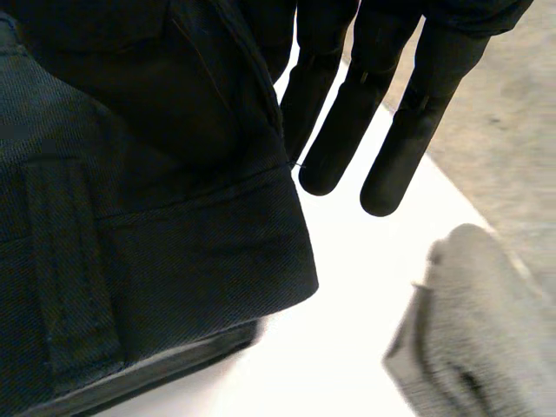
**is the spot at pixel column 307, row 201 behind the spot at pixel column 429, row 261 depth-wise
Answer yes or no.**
no

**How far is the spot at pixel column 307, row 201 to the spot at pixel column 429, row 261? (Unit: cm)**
Around 15.7 cm.

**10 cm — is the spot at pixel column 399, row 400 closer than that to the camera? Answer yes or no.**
no

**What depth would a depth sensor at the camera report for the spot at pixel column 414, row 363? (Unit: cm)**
I'd say 21.5 cm.

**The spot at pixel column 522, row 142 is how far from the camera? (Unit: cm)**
I'd say 50.6 cm.

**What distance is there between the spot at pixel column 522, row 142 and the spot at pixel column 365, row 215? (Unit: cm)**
Best guess: 34.6 cm.

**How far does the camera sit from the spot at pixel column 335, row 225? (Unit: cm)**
The depth is 29.5 cm.

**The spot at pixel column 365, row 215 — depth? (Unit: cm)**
Close to 33.4 cm.

